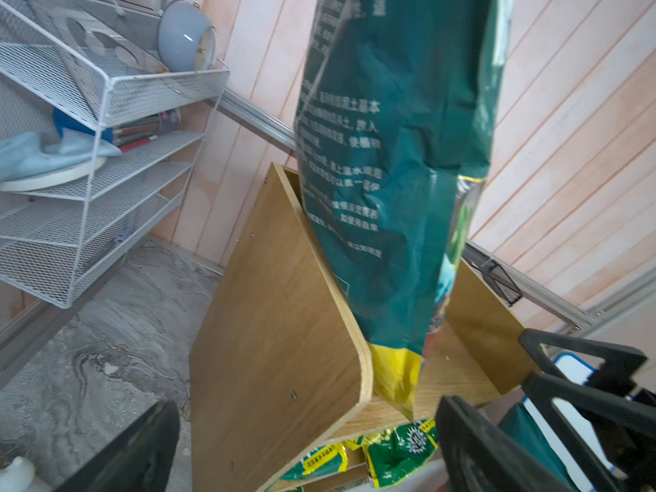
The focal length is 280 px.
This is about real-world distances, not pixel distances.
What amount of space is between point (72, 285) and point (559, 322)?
1.075m

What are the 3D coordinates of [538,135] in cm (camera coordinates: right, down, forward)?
(41.6, -20.7, 58.7)

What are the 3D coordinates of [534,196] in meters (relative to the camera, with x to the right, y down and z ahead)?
(0.455, -0.102, 0.650)

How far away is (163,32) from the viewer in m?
0.348

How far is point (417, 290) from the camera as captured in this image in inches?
6.38

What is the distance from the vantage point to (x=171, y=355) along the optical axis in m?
0.489

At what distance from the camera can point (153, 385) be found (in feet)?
1.443

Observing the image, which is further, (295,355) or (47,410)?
(47,410)

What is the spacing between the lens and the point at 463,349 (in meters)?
0.392

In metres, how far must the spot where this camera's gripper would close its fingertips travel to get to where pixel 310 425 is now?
0.126

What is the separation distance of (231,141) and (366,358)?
54.3cm

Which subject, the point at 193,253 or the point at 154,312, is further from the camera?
the point at 193,253

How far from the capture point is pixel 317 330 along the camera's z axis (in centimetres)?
21.0

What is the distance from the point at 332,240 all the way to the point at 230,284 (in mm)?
239

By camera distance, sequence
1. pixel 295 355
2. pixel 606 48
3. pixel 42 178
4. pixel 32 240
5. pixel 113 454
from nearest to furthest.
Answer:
pixel 113 454
pixel 295 355
pixel 42 178
pixel 32 240
pixel 606 48

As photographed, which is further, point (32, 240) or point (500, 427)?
point (500, 427)

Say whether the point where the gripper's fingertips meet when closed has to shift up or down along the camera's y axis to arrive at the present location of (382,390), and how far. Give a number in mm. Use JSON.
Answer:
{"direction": "down", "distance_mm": 48}

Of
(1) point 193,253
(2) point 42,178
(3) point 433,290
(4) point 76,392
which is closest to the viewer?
(3) point 433,290

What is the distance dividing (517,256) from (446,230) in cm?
71.6

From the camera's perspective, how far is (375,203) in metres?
0.154

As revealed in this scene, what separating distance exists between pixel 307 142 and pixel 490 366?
14.51 inches

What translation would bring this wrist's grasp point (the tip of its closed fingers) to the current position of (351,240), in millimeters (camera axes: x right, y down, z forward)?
(21, -55, 82)

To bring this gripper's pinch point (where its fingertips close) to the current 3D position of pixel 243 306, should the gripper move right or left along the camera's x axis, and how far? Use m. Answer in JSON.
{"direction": "left", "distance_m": 0.097}

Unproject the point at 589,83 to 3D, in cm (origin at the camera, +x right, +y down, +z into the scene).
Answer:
(47.2, -27.6, 54.2)

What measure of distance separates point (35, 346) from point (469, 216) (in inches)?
23.82

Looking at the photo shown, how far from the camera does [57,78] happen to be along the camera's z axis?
0.224 metres

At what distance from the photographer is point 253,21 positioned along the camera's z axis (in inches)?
18.69
